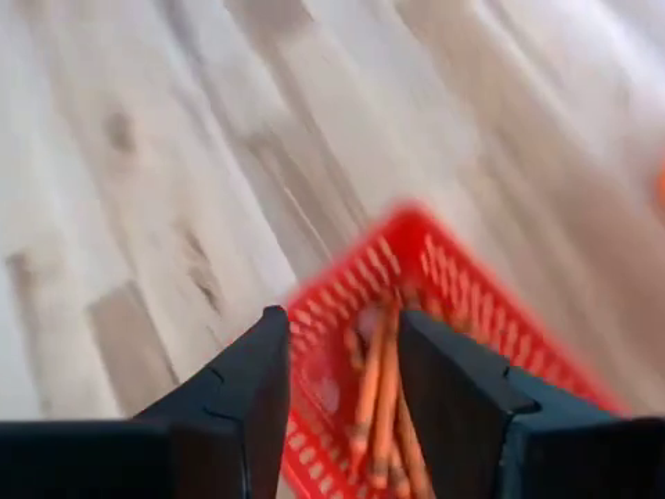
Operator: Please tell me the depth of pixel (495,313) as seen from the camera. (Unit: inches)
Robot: 7.7 in
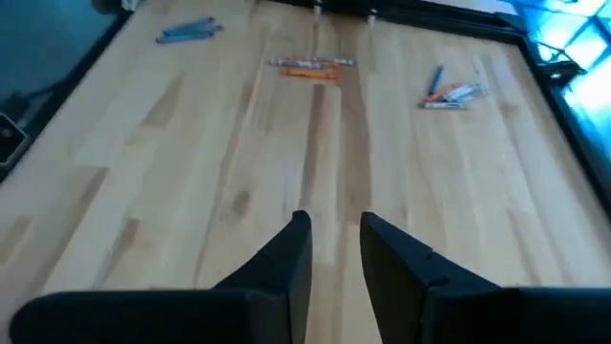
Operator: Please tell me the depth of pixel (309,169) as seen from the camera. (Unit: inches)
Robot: 15.3 in
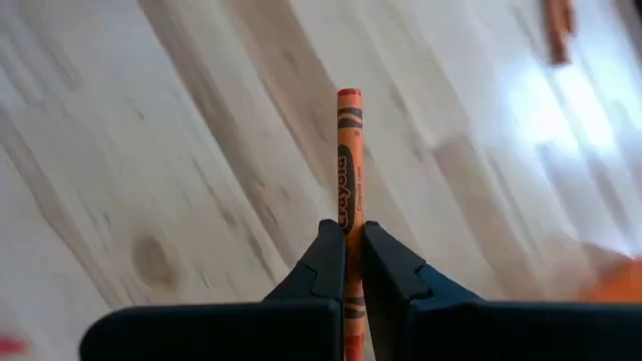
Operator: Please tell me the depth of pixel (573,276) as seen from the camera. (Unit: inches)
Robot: 10.7 in
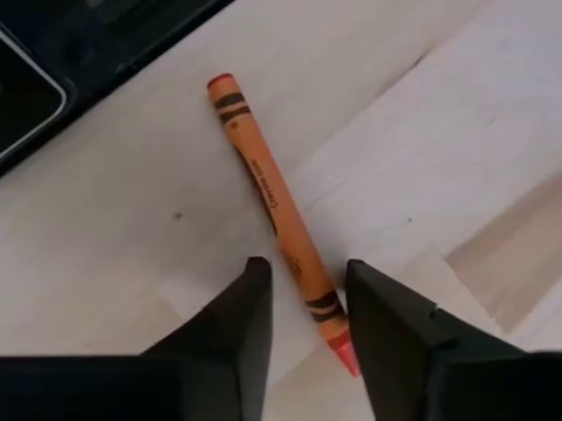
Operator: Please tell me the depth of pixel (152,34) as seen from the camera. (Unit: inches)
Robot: 4.0 in
